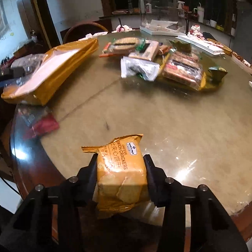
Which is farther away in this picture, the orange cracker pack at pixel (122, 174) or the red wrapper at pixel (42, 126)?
the red wrapper
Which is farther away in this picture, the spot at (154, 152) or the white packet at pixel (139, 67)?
the white packet at pixel (139, 67)
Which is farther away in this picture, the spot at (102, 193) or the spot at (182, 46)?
the spot at (182, 46)
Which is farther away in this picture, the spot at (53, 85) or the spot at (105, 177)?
the spot at (53, 85)
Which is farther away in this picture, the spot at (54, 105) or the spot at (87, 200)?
the spot at (54, 105)
